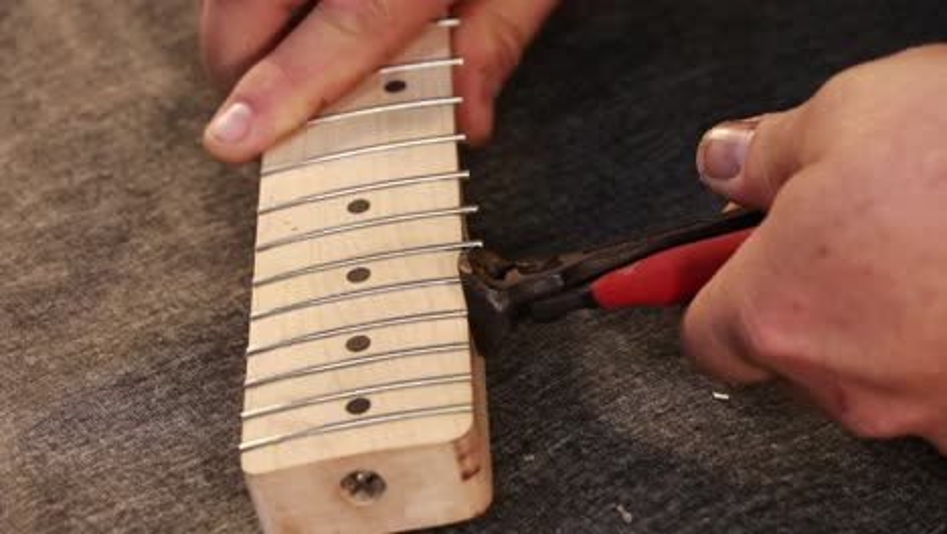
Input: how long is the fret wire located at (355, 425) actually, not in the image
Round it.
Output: I'd guess 6 cm.
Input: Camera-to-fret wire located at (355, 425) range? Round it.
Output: Around 47 cm.
